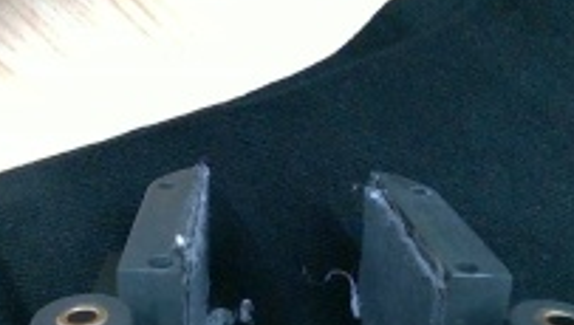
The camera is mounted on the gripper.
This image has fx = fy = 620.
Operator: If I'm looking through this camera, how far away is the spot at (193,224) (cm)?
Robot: approx. 8.3cm
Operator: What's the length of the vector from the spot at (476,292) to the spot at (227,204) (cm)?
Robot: approx. 4.7cm
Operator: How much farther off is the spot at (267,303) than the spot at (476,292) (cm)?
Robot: approx. 2.6cm
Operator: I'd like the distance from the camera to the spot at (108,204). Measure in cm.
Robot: approx. 10.1cm
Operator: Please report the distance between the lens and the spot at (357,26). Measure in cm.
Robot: approx. 15.1cm
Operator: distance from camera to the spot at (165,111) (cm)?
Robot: approx. 13.0cm
